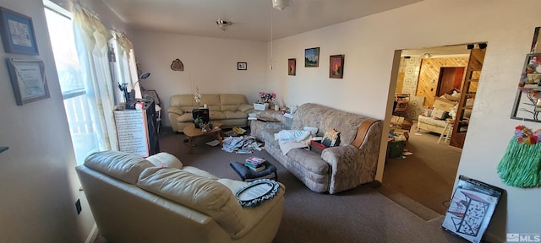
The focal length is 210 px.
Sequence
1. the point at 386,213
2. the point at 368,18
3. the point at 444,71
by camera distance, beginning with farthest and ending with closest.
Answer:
the point at 444,71
the point at 368,18
the point at 386,213

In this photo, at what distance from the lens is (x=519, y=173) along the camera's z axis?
1697 millimetres

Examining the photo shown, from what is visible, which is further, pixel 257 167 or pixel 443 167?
pixel 443 167

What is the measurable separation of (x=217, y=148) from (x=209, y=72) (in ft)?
8.32

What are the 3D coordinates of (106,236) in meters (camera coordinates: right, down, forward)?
(-1.33, 0.94, 1.73)

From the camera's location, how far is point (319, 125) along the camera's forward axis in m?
3.46

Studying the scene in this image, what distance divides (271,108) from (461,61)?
223 inches

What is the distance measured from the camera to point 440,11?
2.11 meters

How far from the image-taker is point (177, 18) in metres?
3.47

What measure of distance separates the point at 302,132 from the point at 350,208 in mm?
1306

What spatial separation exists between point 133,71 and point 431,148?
6.47m

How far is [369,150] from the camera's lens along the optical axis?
2.80 meters

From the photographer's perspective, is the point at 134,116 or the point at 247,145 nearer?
the point at 134,116

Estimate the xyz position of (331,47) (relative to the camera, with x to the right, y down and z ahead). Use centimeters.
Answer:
(104, -125, 359)

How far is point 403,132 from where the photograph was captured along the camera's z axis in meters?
4.34

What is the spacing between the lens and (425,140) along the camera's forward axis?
5016 millimetres

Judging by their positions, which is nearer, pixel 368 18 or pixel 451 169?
pixel 368 18

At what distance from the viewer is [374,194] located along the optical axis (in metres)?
2.69

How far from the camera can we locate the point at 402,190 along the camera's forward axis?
9.59ft

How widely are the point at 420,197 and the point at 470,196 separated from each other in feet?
2.80

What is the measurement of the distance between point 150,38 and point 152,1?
2.83 m

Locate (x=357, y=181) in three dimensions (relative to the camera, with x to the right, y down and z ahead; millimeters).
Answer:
(1148, 793, 2791)

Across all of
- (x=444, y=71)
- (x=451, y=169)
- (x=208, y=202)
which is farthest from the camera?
(x=444, y=71)
